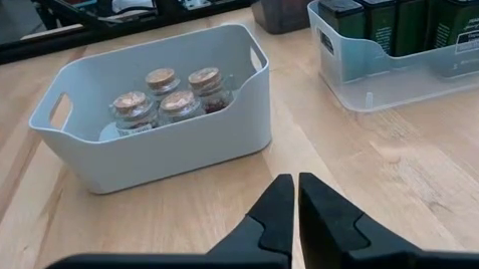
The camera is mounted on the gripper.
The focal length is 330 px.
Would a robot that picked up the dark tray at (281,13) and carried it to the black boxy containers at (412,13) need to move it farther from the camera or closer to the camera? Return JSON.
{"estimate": "closer"}
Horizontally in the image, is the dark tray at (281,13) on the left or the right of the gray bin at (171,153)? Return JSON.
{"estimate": "right"}
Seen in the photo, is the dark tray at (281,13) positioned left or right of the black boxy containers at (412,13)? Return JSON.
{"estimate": "left"}
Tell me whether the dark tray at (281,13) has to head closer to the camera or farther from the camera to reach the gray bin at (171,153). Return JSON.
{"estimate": "closer"}
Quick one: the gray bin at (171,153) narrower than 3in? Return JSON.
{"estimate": false}
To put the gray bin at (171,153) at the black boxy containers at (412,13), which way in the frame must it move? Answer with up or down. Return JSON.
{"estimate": "up"}
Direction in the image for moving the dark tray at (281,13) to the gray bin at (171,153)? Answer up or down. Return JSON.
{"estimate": "down"}
